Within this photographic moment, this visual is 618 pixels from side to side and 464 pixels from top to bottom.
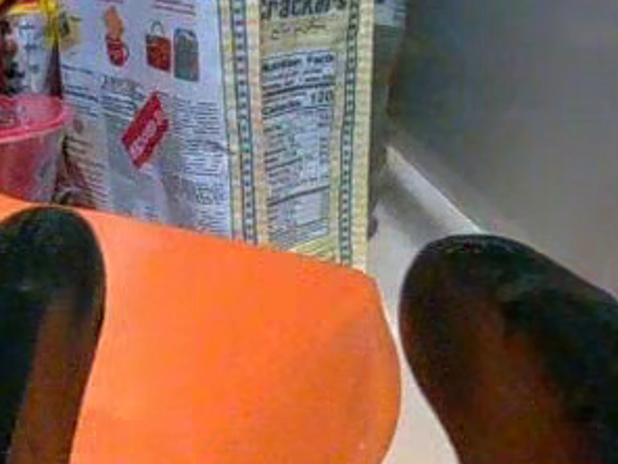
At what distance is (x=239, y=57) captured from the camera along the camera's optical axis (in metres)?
0.32

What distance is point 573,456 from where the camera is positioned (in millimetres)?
71

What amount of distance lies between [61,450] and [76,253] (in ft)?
0.07

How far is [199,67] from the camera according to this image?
319 millimetres

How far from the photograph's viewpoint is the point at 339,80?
1.151 feet

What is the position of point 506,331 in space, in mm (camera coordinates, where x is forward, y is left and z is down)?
(83, -18, 9)

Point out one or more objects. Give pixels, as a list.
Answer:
- bowl (157,387)

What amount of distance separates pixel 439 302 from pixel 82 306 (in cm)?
4.0

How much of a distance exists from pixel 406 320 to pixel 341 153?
0.858ft

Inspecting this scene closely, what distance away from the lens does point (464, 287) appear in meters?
0.09

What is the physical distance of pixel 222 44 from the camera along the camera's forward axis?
31.3 centimetres

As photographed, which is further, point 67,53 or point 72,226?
point 67,53

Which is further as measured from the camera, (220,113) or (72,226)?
(220,113)

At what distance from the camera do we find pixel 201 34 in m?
0.31

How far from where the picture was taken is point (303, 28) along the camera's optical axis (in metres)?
0.33

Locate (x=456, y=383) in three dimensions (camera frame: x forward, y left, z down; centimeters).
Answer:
(9.6, -1.6, 1.7)

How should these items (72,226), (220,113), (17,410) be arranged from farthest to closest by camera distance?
(220,113) > (72,226) > (17,410)

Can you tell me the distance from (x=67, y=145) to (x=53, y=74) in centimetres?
3.7
